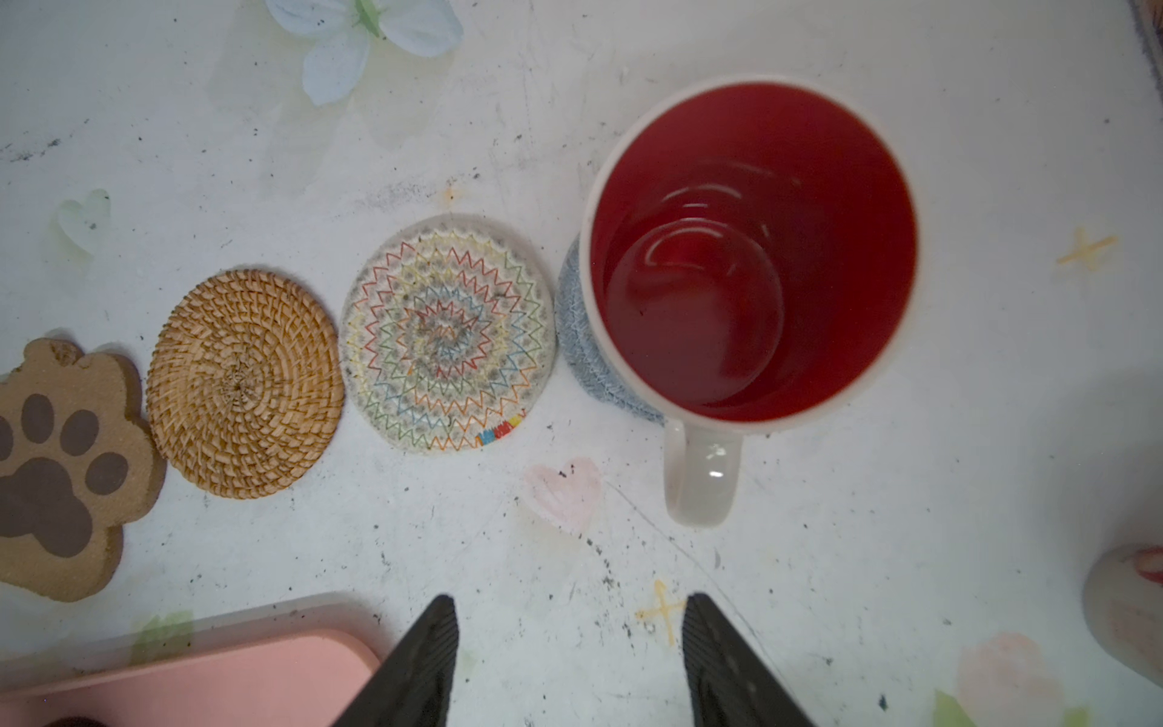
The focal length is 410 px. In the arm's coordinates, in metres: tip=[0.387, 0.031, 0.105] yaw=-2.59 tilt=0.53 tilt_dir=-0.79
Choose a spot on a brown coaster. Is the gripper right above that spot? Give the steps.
Brown coaster: pixel (244, 397)
Going straight down, the gripper lands at: (592, 511)
Offset right in the picture ≈ -0.172 m
Offset up in the picture ≈ 0.050 m
Picture right, in the arm's axes = (cos(yaw), sin(yaw)) = (cos(-2.59), sin(-2.59)) = (-0.852, -0.524)
Picture up, in the arm's axes = (-sin(yaw), cos(yaw)) = (0.524, -0.852)
Move = offset right × picture right + offset up × picture up = -0.172 × (-0.852, -0.524) + 0.050 × (0.524, -0.852) = (0.173, 0.048) m
New position = tip + move = (0.387, 0.031) + (0.173, 0.048) = (0.560, 0.079) m
Distance to move = √(0.173² + 0.048²) = 0.180 m
Lined up (within 0.02 m)? 0.180 ≥ 0.02, so no
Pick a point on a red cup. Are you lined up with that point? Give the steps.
Red cup: pixel (748, 225)
Going straight down, the gripper lands at: (592, 511)
Offset right in the picture ≈ 0.065 m
Offset up in the picture ≈ 0.114 m
Picture right, in the arm's axes = (cos(yaw), sin(yaw)) = (cos(-2.59), sin(-2.59)) = (-0.852, -0.524)
Picture up, in the arm's axes = (-sin(yaw), cos(yaw)) = (0.524, -0.852)
Move = offset right × picture right + offset up × picture up = 0.065 × (-0.852, -0.524) + 0.114 × (0.524, -0.852) = (0.004, -0.131) m
New position = tip + move = (0.387, 0.031) + (0.004, -0.131) = (0.391, -0.100) m
Distance to move = √(0.004² + (-0.131)²) = 0.131 m
Lined up (within 0.02 m)? 0.131 ≥ 0.02, so no
